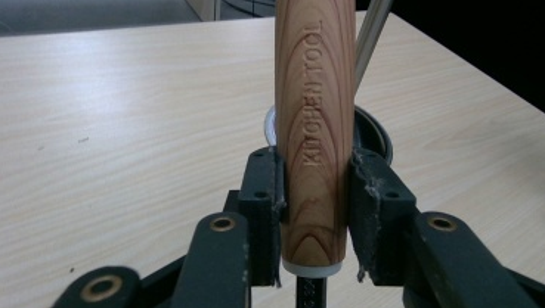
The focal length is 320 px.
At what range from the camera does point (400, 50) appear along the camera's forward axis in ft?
1.845

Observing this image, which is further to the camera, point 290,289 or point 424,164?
point 424,164

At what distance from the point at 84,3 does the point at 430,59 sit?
193.3 centimetres

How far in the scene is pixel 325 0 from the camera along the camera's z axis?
8.9 centimetres

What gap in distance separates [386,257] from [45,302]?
0.743 feet

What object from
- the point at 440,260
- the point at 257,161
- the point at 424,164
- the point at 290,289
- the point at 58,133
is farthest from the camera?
the point at 424,164

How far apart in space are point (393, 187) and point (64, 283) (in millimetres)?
231

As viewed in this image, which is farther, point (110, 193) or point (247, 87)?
point (247, 87)

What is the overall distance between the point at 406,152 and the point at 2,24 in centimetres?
193.0

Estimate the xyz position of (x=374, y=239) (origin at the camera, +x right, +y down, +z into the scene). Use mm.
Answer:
(25, 21, 77)

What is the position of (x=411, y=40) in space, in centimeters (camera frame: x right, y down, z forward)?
(26.9, -22.0, 60.4)

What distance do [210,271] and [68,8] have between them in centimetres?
215.6

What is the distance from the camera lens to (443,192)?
33.7 cm

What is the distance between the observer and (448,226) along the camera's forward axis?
0.228 feet

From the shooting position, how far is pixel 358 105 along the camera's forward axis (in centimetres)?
42.0

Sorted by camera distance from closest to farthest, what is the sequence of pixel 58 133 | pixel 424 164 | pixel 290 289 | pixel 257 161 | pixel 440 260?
pixel 440 260 < pixel 257 161 < pixel 290 289 < pixel 58 133 < pixel 424 164

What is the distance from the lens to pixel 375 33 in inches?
11.23

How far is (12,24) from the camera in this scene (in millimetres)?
1552

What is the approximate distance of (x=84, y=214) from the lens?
9.94 inches

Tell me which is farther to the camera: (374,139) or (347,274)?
(374,139)

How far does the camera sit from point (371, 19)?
0.279m

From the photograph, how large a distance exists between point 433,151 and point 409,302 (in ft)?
1.158

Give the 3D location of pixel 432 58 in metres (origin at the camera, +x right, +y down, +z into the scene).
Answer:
(0.290, -0.174, 0.565)
